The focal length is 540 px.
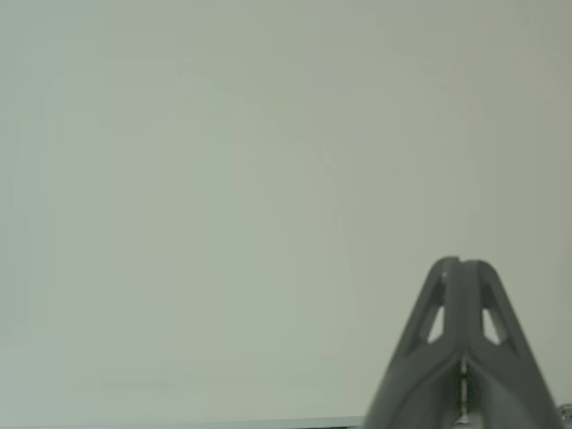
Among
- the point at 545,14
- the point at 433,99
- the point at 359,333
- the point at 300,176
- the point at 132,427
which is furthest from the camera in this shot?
the point at 132,427

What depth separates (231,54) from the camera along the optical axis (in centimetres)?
61.4

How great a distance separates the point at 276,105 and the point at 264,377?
432mm

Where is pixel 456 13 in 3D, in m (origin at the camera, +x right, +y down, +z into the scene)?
(0.178, -0.216, 0.549)

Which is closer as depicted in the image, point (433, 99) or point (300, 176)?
point (433, 99)

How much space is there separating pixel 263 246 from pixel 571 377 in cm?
53.8

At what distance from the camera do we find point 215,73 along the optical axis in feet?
2.057

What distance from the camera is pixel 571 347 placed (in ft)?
2.465

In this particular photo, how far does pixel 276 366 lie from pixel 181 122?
1.286 ft

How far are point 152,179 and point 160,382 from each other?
34.5 cm

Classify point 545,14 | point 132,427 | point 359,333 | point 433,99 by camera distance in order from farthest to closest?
point 132,427
point 359,333
point 433,99
point 545,14

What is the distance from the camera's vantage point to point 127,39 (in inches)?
24.53

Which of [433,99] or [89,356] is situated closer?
[433,99]

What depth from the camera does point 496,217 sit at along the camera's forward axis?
2.172 feet

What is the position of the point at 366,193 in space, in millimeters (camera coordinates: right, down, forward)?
(101, -26, 676)

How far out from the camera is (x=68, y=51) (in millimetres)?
639

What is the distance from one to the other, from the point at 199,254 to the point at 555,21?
1.712 feet

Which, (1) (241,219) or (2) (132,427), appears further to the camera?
(2) (132,427)

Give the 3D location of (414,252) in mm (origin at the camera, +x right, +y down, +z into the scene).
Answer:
(171, 53, 709)

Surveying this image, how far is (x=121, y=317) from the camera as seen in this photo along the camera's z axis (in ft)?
2.682

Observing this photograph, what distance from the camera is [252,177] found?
26.96 inches

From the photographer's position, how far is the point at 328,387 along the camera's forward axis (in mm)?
853

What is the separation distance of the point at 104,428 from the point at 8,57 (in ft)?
1.918
